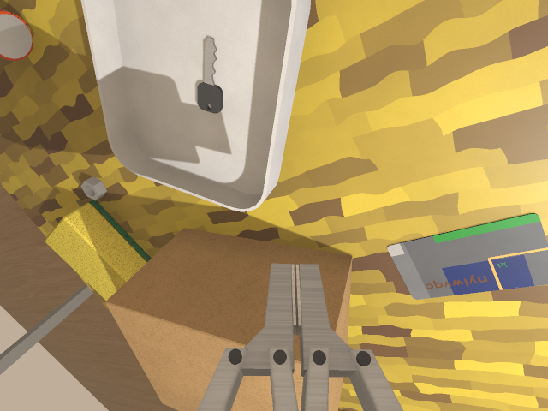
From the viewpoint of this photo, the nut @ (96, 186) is 0.285 m away.
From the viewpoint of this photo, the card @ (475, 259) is 0.190 m away.
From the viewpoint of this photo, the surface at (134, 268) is 0.311 m away.
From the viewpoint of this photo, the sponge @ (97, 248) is 0.292 m away.
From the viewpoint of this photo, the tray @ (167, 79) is 0.202 m away.
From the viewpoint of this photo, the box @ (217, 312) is 0.190 m away.
